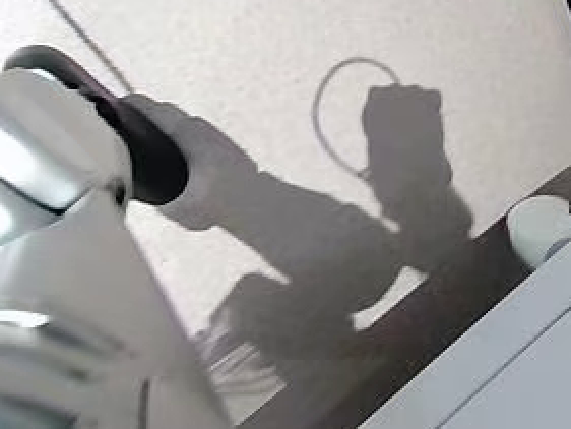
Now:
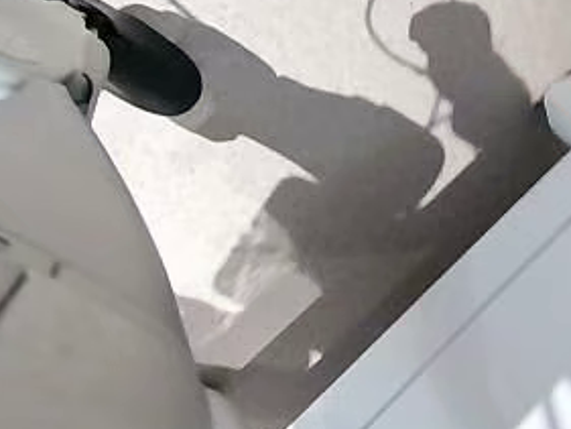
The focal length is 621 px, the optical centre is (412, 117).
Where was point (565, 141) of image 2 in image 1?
[528, 262]
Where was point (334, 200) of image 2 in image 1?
[296, 299]
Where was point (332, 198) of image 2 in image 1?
[294, 297]
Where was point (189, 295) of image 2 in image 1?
hidden
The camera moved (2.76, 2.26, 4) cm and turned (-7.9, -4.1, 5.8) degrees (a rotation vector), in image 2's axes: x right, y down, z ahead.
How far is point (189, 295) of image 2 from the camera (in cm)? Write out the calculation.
Same point in image 1: hidden, so can't triangulate
Depth ≈ 67.5 cm
